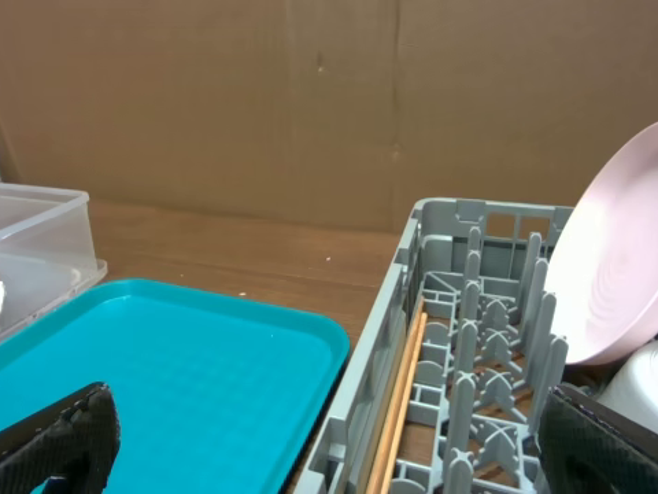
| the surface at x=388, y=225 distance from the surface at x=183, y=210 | 0.351 m |
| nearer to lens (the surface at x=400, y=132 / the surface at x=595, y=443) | The surface at x=595, y=443 |
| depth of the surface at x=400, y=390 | 0.323 m |
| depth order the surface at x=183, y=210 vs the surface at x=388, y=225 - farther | The surface at x=183, y=210 |
